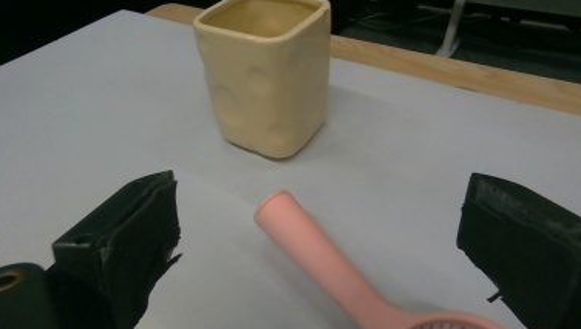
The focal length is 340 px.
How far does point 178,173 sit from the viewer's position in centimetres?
28.6

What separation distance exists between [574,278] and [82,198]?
0.31 m

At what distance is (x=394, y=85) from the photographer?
36.3cm

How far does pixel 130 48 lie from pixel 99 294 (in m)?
0.48

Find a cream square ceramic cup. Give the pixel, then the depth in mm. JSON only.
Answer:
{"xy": [266, 71], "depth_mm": 224}

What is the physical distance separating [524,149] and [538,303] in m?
0.27

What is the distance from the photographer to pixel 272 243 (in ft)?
0.77

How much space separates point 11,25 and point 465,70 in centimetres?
73.6

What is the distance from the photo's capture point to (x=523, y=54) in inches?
62.05

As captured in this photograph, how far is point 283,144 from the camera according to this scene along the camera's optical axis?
27.1 cm

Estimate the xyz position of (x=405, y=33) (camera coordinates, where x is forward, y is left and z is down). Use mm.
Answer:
(1787, -604, -691)

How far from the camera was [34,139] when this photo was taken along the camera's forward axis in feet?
1.08

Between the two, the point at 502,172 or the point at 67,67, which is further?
the point at 67,67

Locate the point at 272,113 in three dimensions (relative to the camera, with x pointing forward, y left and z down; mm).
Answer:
(248, 13, -37)

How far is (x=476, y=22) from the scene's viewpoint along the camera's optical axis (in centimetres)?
181.0

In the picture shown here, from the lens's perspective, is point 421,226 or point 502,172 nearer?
point 421,226

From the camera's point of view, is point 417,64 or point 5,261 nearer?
point 5,261

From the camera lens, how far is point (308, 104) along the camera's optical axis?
0.27 m
